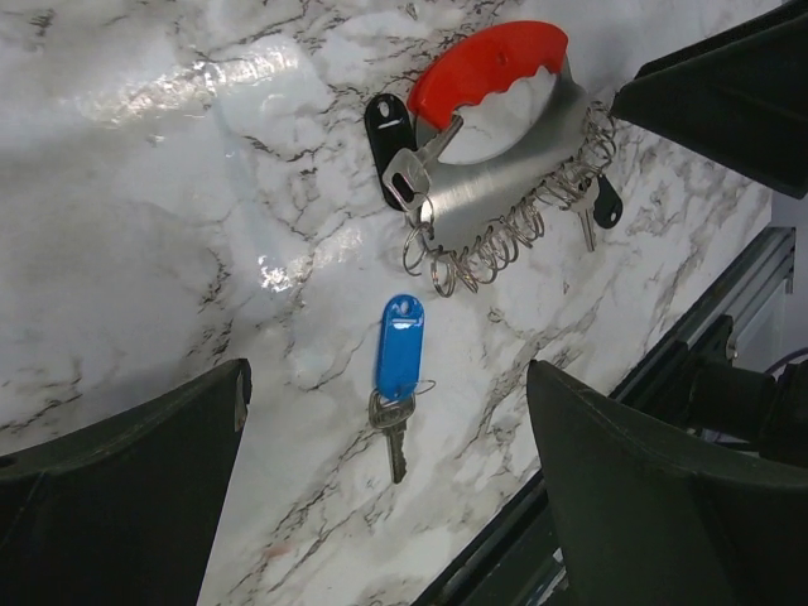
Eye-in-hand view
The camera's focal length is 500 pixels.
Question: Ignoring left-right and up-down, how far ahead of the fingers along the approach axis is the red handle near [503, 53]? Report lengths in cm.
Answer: About 16.1cm.

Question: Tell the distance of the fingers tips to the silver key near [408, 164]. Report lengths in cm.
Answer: About 10.2cm.

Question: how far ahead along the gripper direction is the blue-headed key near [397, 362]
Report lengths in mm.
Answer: About 44mm.

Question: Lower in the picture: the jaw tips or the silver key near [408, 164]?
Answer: The jaw tips.

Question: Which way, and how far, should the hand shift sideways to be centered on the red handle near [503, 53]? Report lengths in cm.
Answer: Right 5.2cm.

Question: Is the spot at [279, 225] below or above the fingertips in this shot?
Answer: Above.

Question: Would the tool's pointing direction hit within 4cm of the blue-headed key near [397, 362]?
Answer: No.

